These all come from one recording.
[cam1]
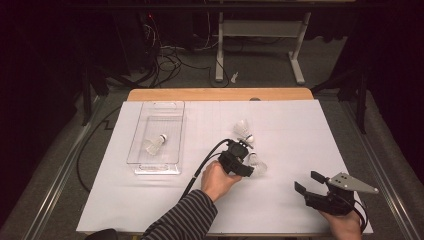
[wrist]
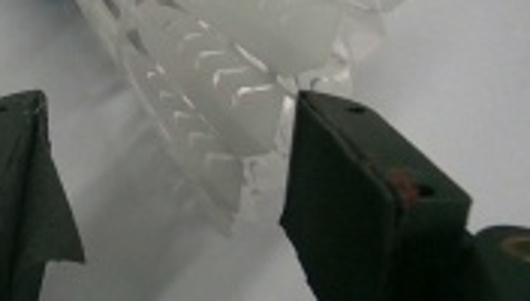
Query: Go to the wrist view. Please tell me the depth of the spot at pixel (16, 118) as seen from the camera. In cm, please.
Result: 9.2 centimetres.
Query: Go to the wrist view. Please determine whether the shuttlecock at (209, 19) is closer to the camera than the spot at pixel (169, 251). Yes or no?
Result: Yes.
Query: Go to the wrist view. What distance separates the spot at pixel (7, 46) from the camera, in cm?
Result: 12.4 centimetres.
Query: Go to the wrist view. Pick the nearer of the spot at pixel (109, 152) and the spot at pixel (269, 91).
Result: The spot at pixel (269, 91).
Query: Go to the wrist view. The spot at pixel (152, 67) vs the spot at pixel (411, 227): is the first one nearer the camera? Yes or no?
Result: No.
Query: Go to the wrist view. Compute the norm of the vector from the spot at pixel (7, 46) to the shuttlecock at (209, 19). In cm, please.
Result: 5.3 centimetres.
